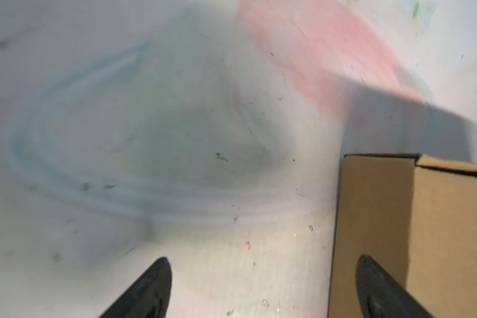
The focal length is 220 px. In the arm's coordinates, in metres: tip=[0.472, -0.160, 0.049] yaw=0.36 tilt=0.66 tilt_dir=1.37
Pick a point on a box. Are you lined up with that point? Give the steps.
Box: pixel (451, 229)
Spot straight below the gripper: (234, 237)
Offset right in the image ≈ 0.096 m
Offset up in the image ≈ 0.009 m
Image right, in the arm's axes = (cos(yaw), sin(yaw)) = (cos(0.36), sin(0.36)) = (0.936, 0.352)
Image up, in the arm's axes = (-sin(yaw), cos(yaw)) = (-0.352, 0.936)
Move = offset right * image right + offset up * image up = 0.096 * (0.936, 0.352) + 0.009 * (-0.352, 0.936) = (0.087, 0.042) m
New position = tip + move = (0.472, -0.160) + (0.087, 0.042) = (0.559, -0.118) m
Length of the move = sqrt(0.087^2 + 0.042^2) = 0.097 m
Lined up (within 0.02 m)? 0.097 >= 0.02, so no
